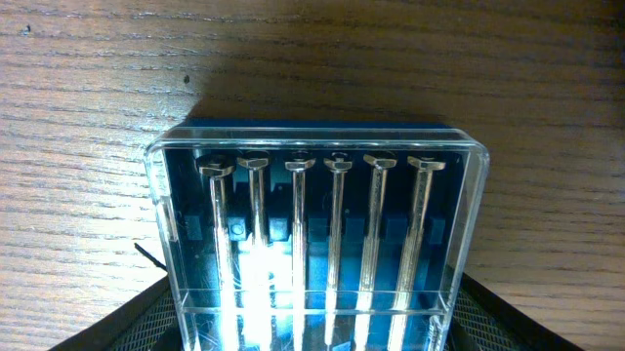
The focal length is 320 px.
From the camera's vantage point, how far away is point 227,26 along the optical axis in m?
0.070

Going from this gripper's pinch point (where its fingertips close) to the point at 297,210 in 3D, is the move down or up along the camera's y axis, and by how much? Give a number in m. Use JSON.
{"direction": "up", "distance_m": 0.027}

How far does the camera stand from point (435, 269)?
0.234 ft

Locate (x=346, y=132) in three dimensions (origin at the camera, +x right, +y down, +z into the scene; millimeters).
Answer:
(8, -9, 71)

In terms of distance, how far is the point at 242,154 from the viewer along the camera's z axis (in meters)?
0.067

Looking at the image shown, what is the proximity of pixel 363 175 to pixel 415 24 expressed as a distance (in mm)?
36

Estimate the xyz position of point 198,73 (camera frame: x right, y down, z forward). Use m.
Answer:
(-0.026, -0.024, 0.074)

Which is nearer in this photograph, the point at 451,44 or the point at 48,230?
the point at 451,44

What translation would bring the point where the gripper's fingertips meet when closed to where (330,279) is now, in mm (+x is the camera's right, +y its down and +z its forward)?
(5, -11, -22)

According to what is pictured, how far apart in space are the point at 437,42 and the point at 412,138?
0.078ft

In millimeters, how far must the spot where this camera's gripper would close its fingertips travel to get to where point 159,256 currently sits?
46

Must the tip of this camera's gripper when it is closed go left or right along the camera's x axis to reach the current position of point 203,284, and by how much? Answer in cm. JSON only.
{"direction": "left", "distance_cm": 2.4}

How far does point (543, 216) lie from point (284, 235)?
0.074m

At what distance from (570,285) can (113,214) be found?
14.0cm

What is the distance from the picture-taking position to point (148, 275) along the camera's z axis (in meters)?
0.098

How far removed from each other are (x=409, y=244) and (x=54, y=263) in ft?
0.344

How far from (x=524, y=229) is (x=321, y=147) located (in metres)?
0.068

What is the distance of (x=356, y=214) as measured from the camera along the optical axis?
69 millimetres

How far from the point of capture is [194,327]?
76mm

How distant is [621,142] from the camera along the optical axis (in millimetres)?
80

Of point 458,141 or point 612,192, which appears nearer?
point 458,141

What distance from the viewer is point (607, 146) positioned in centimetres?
8.0

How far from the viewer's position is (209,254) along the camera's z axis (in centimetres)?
7.1

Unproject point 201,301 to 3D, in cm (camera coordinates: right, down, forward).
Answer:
(-2.5, 3.0, 7.4)
